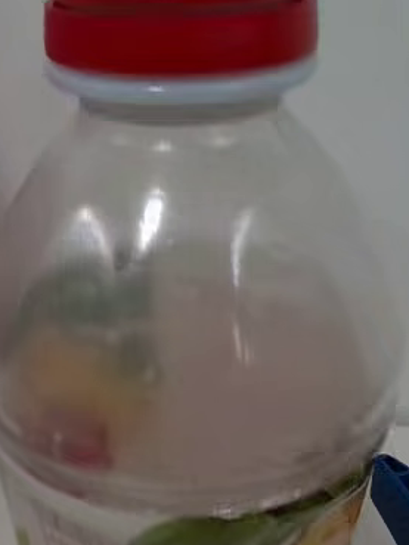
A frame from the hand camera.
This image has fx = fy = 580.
**Question:** Checking: how far is the point at (x=335, y=191) from my camera right now, in cm?
**Answer:** 22.6 centimeters

**Question:** Could you work out the distance between the point at (x=335, y=191) and the point at (x=62, y=529), in cm?
**Answer:** 17.4 centimeters

**Question:** Could you figure out which of the point at (x=390, y=123) and the point at (x=228, y=530) is farther away?
**Answer:** the point at (x=390, y=123)

**Question:** Who's farther from the camera here, the point at (x=62, y=529) or the point at (x=372, y=237)?
**Answer:** the point at (x=372, y=237)

**Question:** How far away does the point at (x=115, y=520) sit from the point where this was shot, in cm?
**Answer:** 7.3 centimeters

